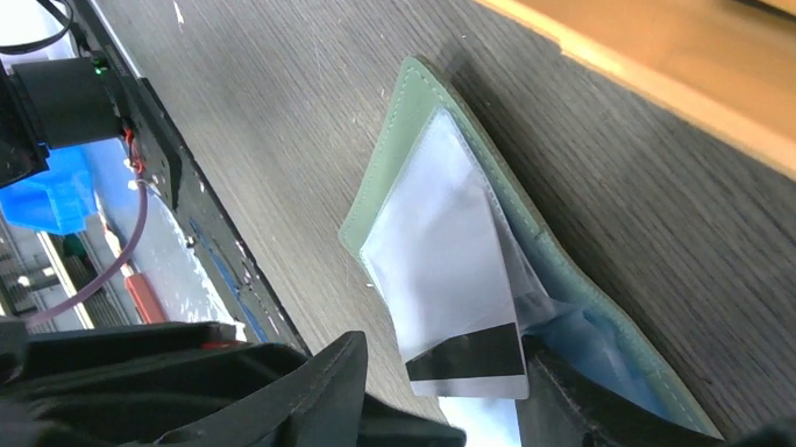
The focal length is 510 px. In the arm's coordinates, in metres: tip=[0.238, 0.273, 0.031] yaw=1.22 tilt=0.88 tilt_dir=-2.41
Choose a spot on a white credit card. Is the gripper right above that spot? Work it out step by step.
White credit card: at (448, 254)
Where the gripper would land: (446, 338)
Error right in the image ≈ -0.005 m
Error up in the image ≈ 0.025 m
Image right, in the arm's axes = (cos(yaw), sin(yaw)) = (cos(1.22), sin(1.22)) = (0.344, 0.939)
Image up, in the arm's axes = (-sin(yaw), cos(yaw)) = (-0.939, 0.344)
Move = error right · image right + error up · image up = -0.005 · (0.344, 0.939) + 0.025 · (-0.939, 0.344) = (-0.025, 0.004) m
New position = tip + move = (0.238, 0.273) + (-0.025, 0.004) = (0.213, 0.277) m
Distance to move = √((-0.025)² + 0.004²) = 0.025 m
Lined up (within 0.02 m)? 0.025 ≥ 0.02, so no
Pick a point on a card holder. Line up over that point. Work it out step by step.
Card holder: at (425, 91)
Where the gripper would land: (446, 338)
Error right in the image ≈ -0.020 m
Error up in the image ≈ 0.067 m
Image right, in the arm's axes = (cos(yaw), sin(yaw)) = (cos(1.22), sin(1.22)) = (0.344, 0.939)
Image up, in the arm's axes = (-sin(yaw), cos(yaw)) = (-0.939, 0.344)
Move = error right · image right + error up · image up = -0.020 · (0.344, 0.939) + 0.067 · (-0.939, 0.344) = (-0.070, 0.004) m
New position = tip + move = (0.238, 0.273) + (-0.070, 0.004) = (0.168, 0.277) m
Distance to move = √((-0.070)² + 0.004²) = 0.070 m
Already lined up (within 0.02 m)? 0.070 ≥ 0.02, so no
